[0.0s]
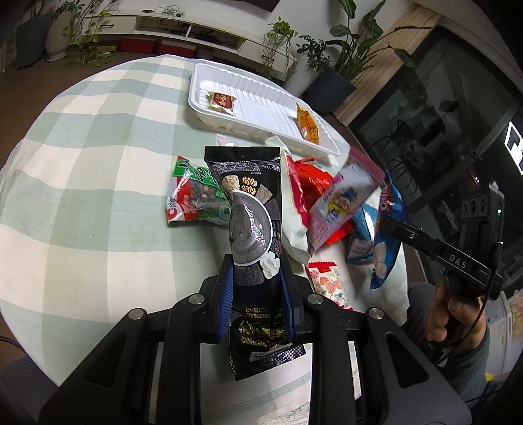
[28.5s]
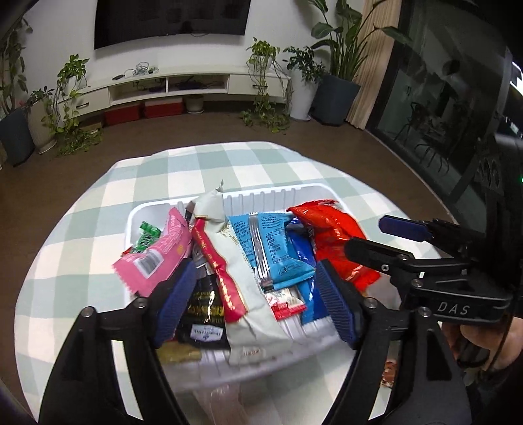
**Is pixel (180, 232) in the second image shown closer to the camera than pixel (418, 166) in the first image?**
yes

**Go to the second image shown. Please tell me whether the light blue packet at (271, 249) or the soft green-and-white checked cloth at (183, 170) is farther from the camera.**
the soft green-and-white checked cloth

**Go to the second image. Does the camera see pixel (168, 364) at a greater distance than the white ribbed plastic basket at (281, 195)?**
no

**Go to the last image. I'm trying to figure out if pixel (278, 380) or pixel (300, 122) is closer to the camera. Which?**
pixel (278, 380)

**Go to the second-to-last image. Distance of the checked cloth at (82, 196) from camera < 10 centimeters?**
no

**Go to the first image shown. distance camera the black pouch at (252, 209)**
roughly 11.6 centimeters

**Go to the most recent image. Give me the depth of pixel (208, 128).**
roughly 145.4 centimeters

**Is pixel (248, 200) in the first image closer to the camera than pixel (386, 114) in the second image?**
yes

